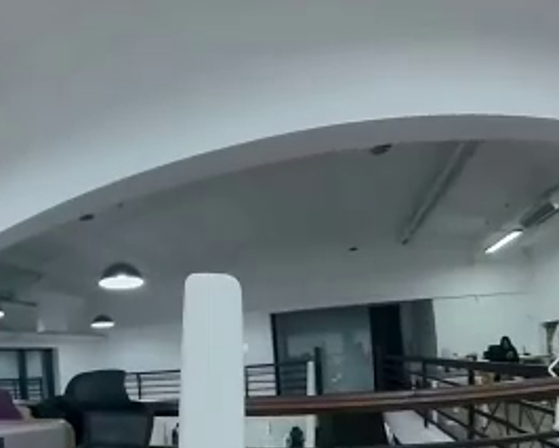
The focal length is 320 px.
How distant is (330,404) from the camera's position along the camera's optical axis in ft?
4.060

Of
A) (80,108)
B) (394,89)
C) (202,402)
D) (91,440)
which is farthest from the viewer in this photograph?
(80,108)

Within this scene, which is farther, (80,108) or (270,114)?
(80,108)

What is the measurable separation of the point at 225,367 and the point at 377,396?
146.7 centimetres

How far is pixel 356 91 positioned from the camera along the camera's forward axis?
1.669 metres

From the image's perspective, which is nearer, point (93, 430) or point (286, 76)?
point (93, 430)

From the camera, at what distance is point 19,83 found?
7.574 ft

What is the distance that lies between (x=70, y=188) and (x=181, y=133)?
776mm

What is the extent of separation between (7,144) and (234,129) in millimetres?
1948

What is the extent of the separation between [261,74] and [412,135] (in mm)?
830

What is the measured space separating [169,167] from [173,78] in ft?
2.055

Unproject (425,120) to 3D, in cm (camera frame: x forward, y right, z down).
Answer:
(159.3, 69.5, -51.7)

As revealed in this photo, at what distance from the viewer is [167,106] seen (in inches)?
72.64

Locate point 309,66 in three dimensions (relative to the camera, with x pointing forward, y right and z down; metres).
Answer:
(1.778, 0.175, -0.841)

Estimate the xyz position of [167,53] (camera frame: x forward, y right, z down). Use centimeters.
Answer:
(201.9, -65.8, -113.2)

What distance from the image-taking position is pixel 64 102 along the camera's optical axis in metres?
2.091

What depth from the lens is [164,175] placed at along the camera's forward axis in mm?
1741

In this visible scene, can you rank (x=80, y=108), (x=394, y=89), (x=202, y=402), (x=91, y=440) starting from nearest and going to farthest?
(x=202, y=402), (x=91, y=440), (x=394, y=89), (x=80, y=108)

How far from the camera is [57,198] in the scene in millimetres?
1773

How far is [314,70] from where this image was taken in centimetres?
176.1

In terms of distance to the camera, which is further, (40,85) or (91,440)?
(40,85)

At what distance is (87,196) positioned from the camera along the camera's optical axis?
1752mm

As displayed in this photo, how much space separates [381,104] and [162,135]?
3.671 ft
